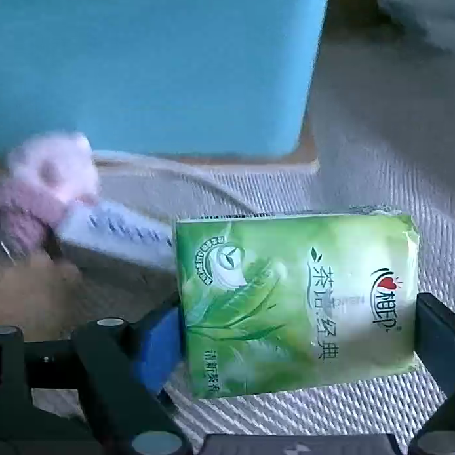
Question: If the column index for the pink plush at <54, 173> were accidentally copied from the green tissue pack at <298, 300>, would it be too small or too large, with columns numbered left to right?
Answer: Too large

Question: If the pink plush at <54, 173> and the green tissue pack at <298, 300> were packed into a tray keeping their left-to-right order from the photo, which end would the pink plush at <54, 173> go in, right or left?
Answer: Left

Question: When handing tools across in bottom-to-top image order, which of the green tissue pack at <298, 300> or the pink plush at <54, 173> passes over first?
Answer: The green tissue pack

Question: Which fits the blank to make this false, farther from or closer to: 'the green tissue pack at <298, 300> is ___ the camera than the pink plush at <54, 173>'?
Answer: Farther from

